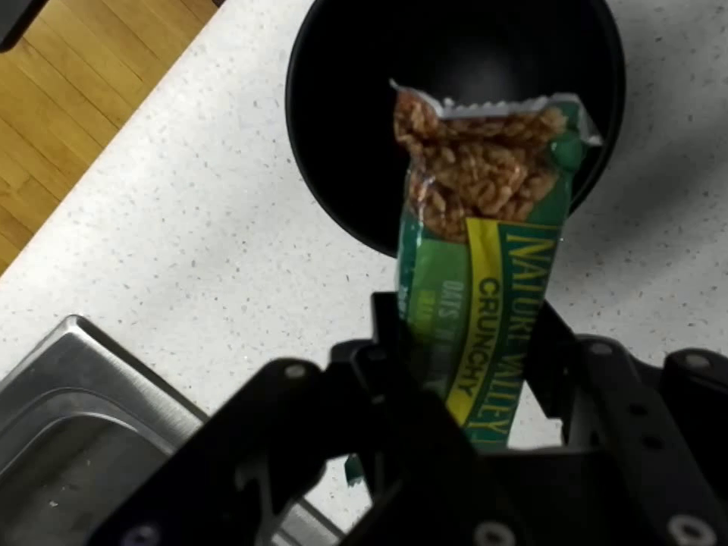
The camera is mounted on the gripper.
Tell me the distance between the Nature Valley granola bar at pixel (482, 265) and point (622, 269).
Roughly 17.5 centimetres.
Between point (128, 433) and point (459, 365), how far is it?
They're about 28.6 centimetres apart.
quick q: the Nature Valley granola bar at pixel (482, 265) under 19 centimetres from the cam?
yes
